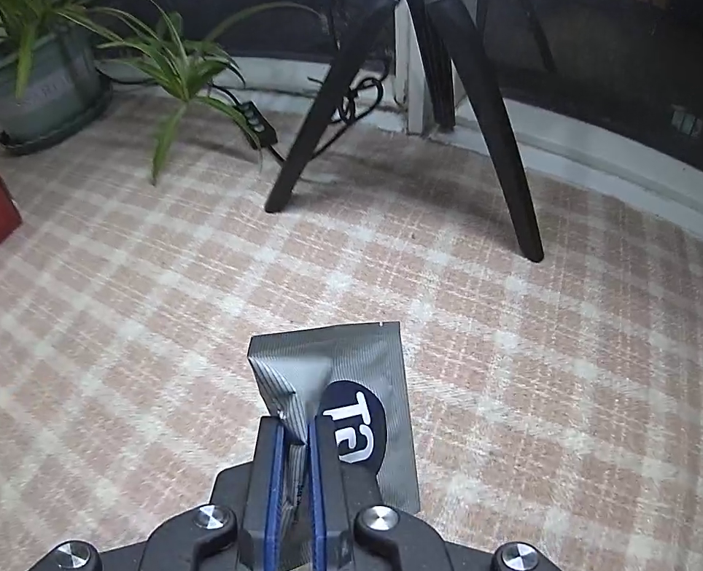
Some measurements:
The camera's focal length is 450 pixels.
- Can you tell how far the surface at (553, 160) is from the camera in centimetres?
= 33.1
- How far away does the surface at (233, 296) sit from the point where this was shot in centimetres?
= 24.9
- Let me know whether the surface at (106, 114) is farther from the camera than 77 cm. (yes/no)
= No.
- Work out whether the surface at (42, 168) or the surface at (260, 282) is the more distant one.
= surface at (42, 168)
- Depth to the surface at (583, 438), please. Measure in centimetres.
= 19.1
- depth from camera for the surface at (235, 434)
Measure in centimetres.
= 19.6
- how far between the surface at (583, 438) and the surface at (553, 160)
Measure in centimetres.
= 22.9
